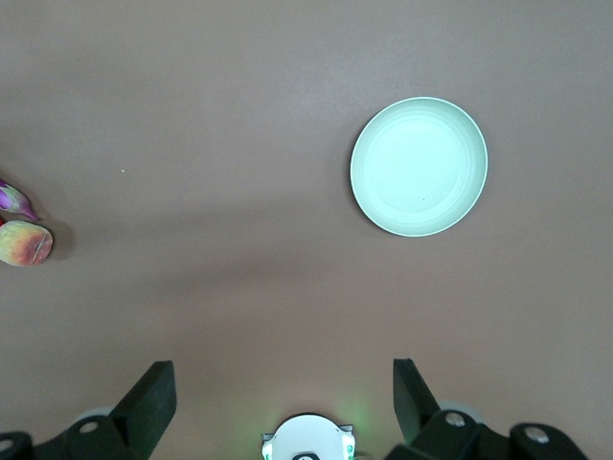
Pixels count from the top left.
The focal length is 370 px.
1. Give me the range from the camera to the green plate at pixel [420, 166]. Use cm.
61.6
2. What's the as-the-crow-flies distance from the spot at pixel [148, 214] to the green plate at pixel [420, 166]? Use cm.
46.7
3. From where this photo was taken, how far away is the spot at pixel [136, 346]? Use cm.
69.7
4. Pick the nearer of the spot at pixel [443, 288] and the spot at pixel [369, 79].
spot at pixel [369, 79]
5. Give the depth of the spot at pixel [508, 93] relative to the camera. Use cm.
59.0
6. i need the depth for the spot at pixel [537, 24]
Use cm.
56.5
